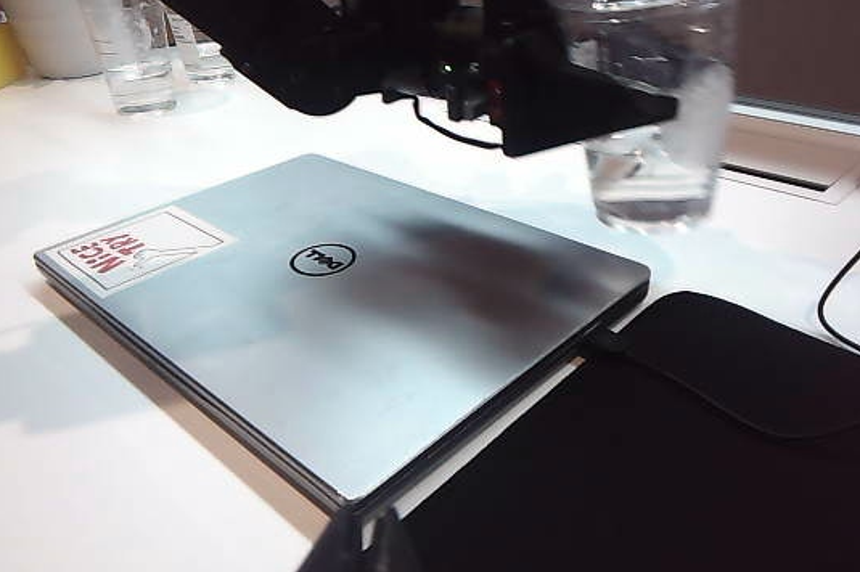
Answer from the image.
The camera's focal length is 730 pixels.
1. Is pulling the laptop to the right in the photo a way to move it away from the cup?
no
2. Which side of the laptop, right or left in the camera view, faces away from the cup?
left
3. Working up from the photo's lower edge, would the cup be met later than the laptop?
yes
